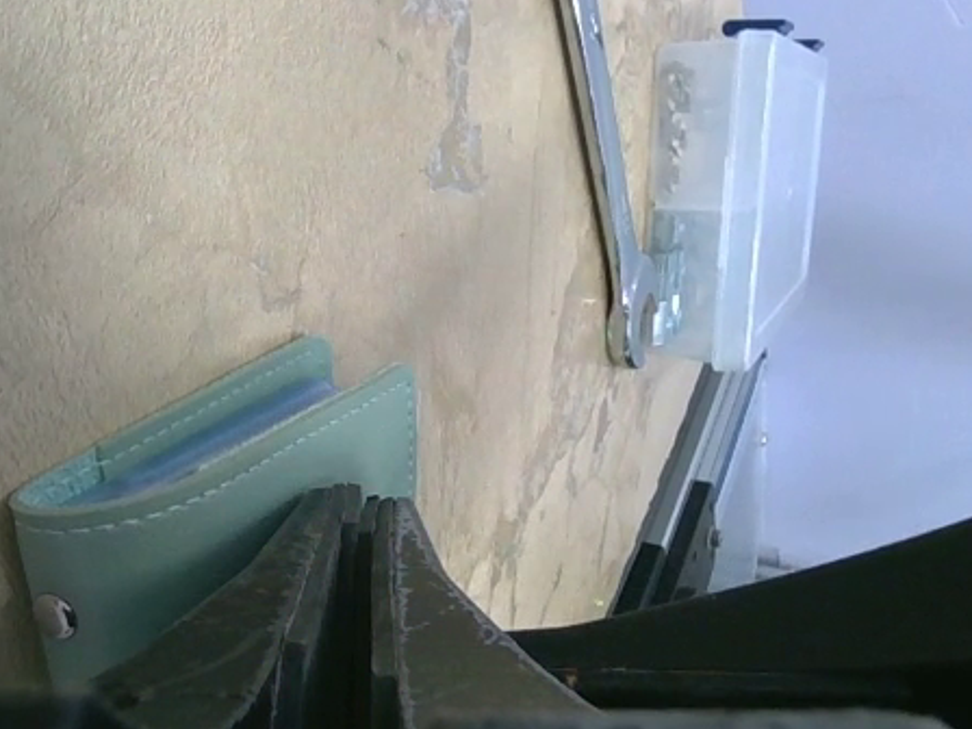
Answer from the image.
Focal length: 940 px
Tell me if the card holder near (148,515) is further right than the fingers.
nope
